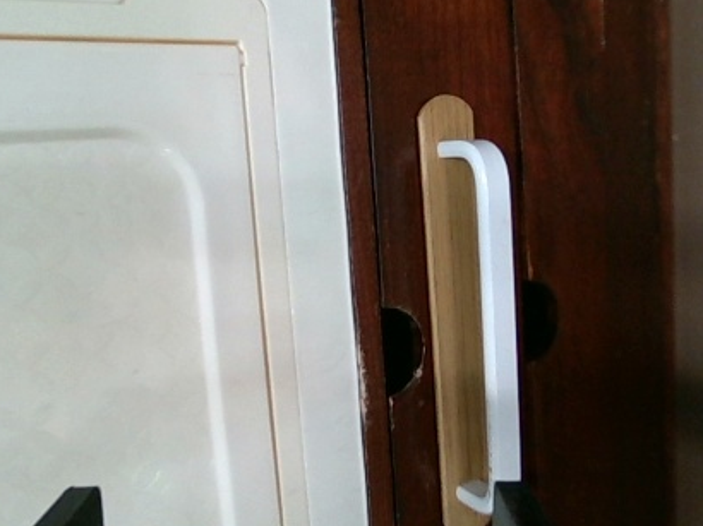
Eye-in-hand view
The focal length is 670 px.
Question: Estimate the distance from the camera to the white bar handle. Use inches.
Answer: 10.9 inches

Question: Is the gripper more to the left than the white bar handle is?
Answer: yep

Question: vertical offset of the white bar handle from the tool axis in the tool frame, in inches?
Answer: up: 2.8 inches

